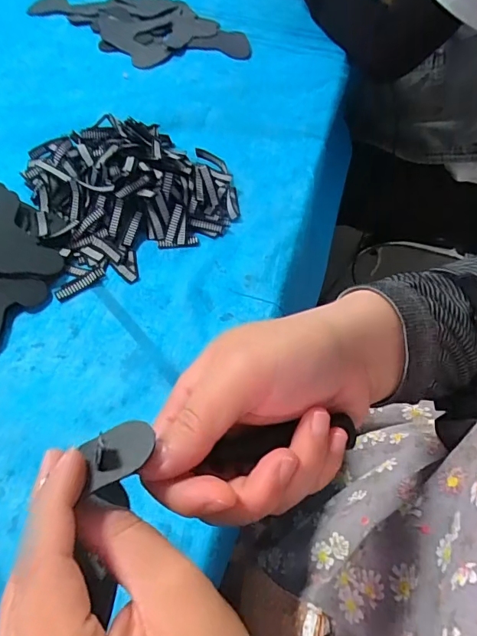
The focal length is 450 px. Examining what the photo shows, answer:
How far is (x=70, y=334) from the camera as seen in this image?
0.339 meters

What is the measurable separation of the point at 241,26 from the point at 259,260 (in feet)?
1.547

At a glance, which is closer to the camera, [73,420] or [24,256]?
[73,420]

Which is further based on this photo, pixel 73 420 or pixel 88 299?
pixel 88 299

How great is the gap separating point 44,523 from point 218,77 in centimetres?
55.8

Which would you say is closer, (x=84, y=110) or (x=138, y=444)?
(x=138, y=444)

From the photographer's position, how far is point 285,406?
196 millimetres

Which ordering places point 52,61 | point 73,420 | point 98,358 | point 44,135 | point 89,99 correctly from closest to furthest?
1. point 73,420
2. point 98,358
3. point 44,135
4. point 89,99
5. point 52,61

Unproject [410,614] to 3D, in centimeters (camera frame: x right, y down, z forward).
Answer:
(8.9, 15.3, 24.0)

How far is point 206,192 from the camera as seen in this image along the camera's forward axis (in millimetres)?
411

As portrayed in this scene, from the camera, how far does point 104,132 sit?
16.80 inches

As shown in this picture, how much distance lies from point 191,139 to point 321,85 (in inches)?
8.56

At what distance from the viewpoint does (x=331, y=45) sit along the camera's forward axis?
2.141 ft

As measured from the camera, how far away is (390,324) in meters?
0.234

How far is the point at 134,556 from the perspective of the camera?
0.166 metres

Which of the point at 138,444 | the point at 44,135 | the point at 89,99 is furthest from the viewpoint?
the point at 89,99

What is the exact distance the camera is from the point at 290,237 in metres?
0.410

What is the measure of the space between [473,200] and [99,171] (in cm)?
78.0

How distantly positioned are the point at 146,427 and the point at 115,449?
0.015m

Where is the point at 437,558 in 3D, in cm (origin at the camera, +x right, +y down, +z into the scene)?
(10.2, 12.3, 23.7)

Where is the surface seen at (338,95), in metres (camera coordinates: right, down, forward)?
(0.129, -0.288, 0.578)

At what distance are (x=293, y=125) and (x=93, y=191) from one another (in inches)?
9.93

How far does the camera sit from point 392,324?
234 mm
